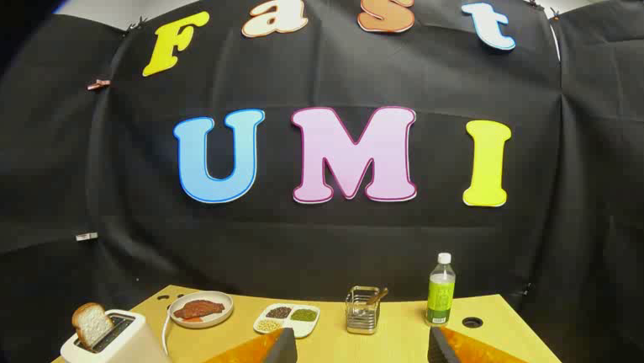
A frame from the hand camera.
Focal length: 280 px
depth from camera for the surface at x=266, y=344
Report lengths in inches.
The camera is 4.4 inches from the surface at x=266, y=344.
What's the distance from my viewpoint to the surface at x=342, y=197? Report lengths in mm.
Estimated at 819 millimetres.
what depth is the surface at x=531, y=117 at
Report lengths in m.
Somewhere near 0.735 metres.
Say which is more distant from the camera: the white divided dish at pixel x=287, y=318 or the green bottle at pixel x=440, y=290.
The white divided dish is the farther one.
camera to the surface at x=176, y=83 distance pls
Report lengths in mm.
Maybe 890 millimetres.
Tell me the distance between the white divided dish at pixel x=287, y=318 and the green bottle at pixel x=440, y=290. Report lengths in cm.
My estimate is 40.5 centimetres.
